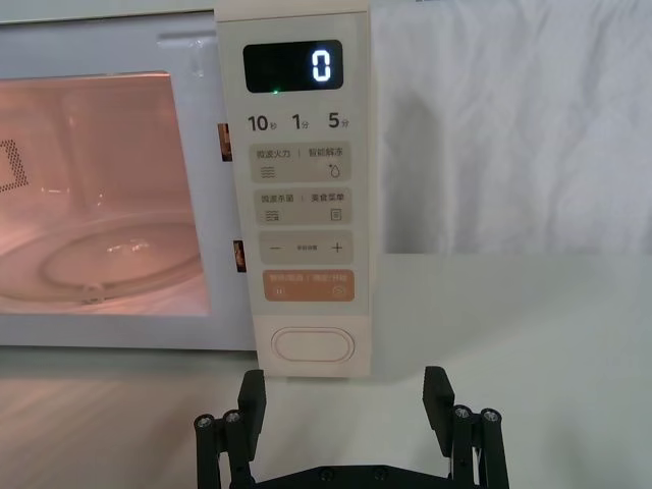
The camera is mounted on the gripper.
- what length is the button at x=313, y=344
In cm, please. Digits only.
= 5.7
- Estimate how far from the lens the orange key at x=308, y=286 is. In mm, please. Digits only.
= 260
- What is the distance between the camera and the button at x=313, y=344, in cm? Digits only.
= 27.8
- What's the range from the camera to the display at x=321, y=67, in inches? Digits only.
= 8.3
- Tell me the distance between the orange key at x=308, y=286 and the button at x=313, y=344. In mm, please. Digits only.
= 46
